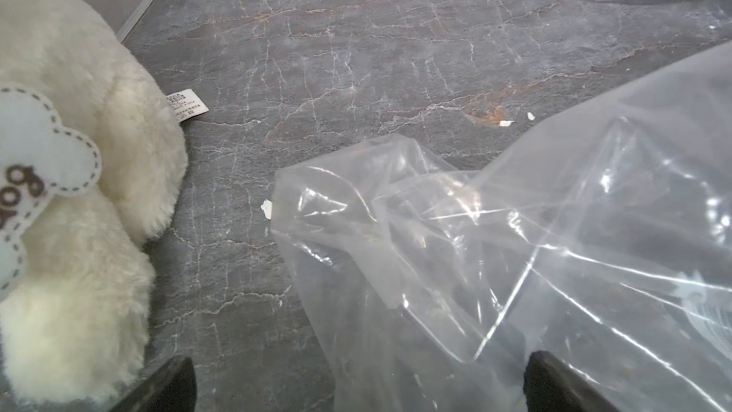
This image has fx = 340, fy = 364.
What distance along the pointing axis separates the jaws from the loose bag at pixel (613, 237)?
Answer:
around 5.6 cm
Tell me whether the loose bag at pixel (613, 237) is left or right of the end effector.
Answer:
right
